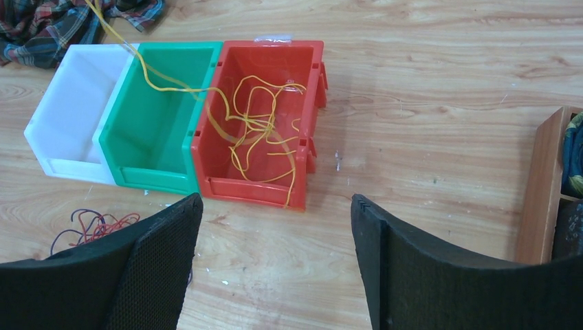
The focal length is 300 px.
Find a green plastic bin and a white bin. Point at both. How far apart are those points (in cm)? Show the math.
Green plastic bin: pixel (152, 119), depth ≈ 40.6 cm
White bin: pixel (61, 130), depth ≈ 40.8 cm
Gap across the image ≈ 13.1 cm
Depth gap = 40.8 − 40.6 = 0.2 cm
Distance = √(gap across the image² + depth gap²) = √(13.1² + 0.2²) = 13.1 cm
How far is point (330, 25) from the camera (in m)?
0.43
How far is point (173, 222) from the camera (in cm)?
11.0
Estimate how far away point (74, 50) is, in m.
0.41
